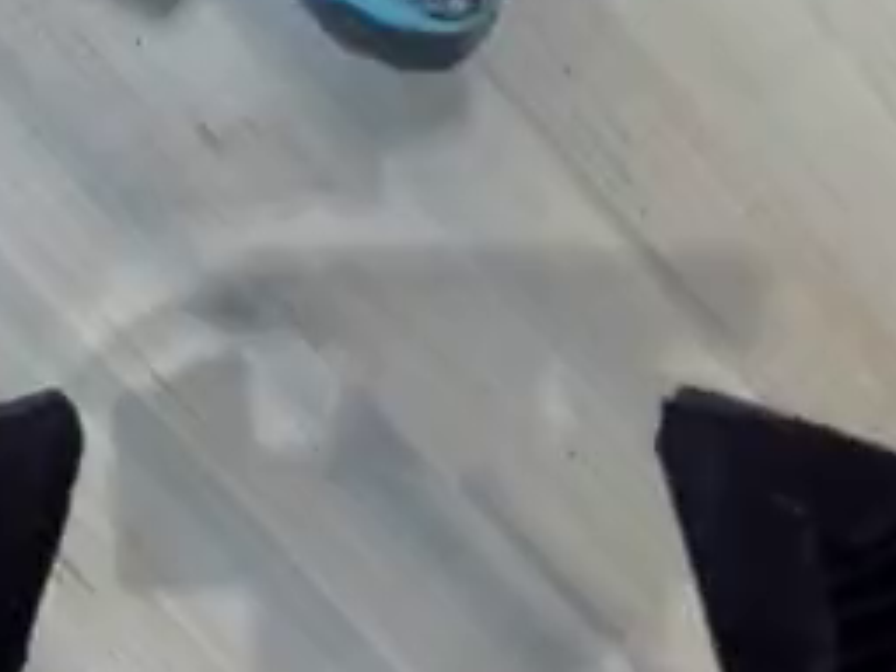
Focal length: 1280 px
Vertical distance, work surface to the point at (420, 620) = 0.0 centimeters
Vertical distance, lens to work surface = 40.0 centimeters
